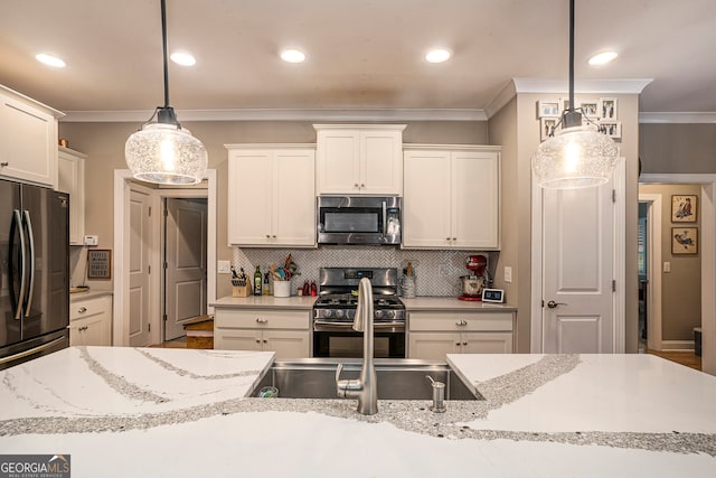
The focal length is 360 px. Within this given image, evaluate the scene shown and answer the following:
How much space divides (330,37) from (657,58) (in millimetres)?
2168

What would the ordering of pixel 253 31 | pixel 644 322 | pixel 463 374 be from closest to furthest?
pixel 463 374
pixel 253 31
pixel 644 322

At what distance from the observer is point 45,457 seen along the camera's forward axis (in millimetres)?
822

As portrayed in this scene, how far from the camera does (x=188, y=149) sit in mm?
1396

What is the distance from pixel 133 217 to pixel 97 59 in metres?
1.99

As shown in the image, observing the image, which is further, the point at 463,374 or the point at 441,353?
the point at 441,353

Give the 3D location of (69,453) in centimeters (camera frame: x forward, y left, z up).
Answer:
(84, 66, -49)

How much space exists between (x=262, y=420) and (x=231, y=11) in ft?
6.68

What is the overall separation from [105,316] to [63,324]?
822 millimetres

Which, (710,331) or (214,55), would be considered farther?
(710,331)

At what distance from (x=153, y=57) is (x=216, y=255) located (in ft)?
5.82

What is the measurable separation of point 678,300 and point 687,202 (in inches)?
49.5

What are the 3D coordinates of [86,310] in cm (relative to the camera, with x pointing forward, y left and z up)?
(319, 238, -63)

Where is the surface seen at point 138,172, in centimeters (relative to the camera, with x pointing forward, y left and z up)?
(140, 85, 25)

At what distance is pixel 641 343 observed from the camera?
5.01m

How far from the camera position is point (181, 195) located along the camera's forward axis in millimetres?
4516

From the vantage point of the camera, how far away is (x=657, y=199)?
4.65 meters

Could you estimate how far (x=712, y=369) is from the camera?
3547 millimetres

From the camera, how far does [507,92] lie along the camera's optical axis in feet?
9.59

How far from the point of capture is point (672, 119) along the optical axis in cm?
341

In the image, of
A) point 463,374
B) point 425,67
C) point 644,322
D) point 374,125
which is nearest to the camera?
point 463,374

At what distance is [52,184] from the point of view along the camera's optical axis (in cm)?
286
